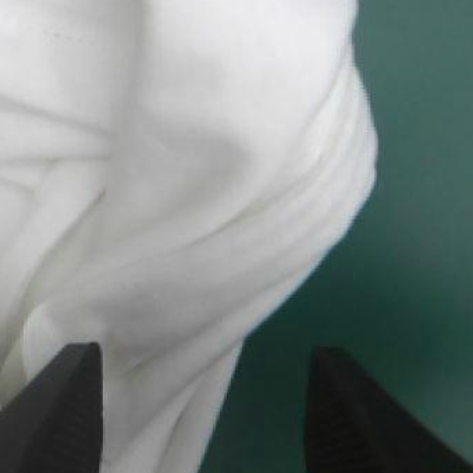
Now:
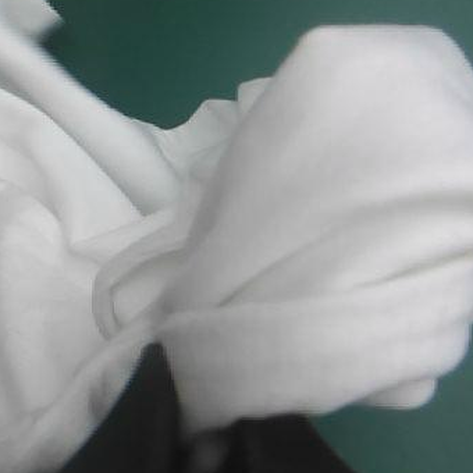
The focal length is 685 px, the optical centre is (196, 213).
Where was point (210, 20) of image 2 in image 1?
out of view
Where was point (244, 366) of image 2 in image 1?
moved
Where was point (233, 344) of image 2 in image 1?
moved
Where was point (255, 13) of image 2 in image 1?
out of view
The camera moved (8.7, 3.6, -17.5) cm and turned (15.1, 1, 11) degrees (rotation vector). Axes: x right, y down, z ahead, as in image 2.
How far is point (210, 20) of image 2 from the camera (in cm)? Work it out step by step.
Same point in image 1: out of view, so can't triangulate
Depth by eye ≈ 31.6 cm
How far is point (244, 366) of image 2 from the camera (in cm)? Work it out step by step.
Same point in image 1: it moved, so can't triangulate
Depth by eye ≈ 9.6 cm
